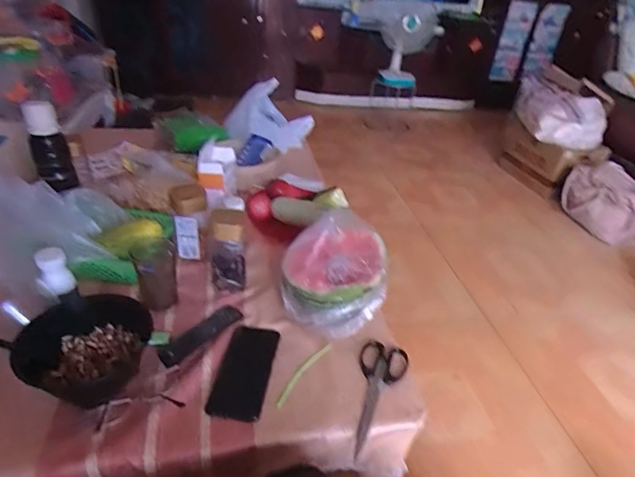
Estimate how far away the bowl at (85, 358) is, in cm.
59.9
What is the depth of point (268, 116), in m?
1.32
